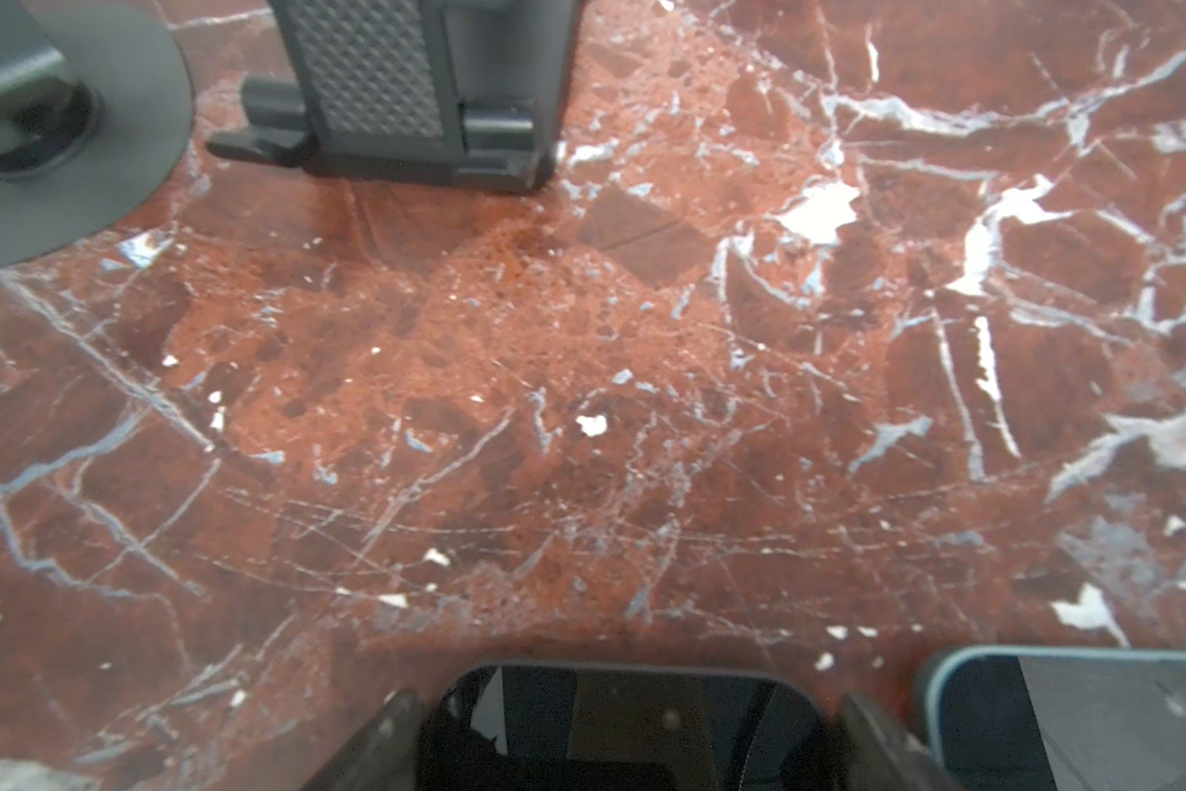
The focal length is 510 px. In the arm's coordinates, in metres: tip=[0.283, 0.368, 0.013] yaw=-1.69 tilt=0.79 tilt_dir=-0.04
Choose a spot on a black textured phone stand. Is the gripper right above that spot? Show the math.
Black textured phone stand: at (427, 51)
Going straight down, the gripper lands at: (617, 714)
Gap right in the image ≈ -0.036 m
Gap up in the image ≈ 0.120 m
Image right, in the arm's axes = (cos(yaw), sin(yaw)) = (cos(-1.69), sin(-1.69)) = (-0.119, -0.993)
Image up, in the arm's axes = (-sin(yaw), cos(yaw)) = (0.993, -0.119)
Move = gap right * image right + gap up * image up = -0.036 * (-0.119, -0.993) + 0.120 * (0.993, -0.119) = (0.123, 0.021) m
New position = tip + move = (0.283, 0.368) + (0.123, 0.021) = (0.406, 0.389) m
Distance to move = sqrt(0.123^2 + 0.021^2) = 0.125 m
Lined up (within 0.02 m)? 0.125 >= 0.02, so no
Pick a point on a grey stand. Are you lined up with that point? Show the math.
Grey stand: at (54, 127)
Going straight down, the gripper lands at: (617, 714)
Gap right in the image ≈ -0.148 m
Gap up in the image ≈ 0.130 m
Image right, in the arm's axes = (cos(yaw), sin(yaw)) = (cos(-1.69), sin(-1.69)) = (-0.119, -0.993)
Image up, in the arm's axes = (-sin(yaw), cos(yaw)) = (0.993, -0.119)
Move = gap right * image right + gap up * image up = -0.148 * (-0.119, -0.993) + 0.130 * (0.993, -0.119) = (0.147, 0.131) m
New position = tip + move = (0.283, 0.368) + (0.147, 0.131) = (0.430, 0.499) m
Distance to move = sqrt(0.147^2 + 0.131^2) = 0.197 m
Lined up (within 0.02 m)? 0.197 >= 0.02, so no
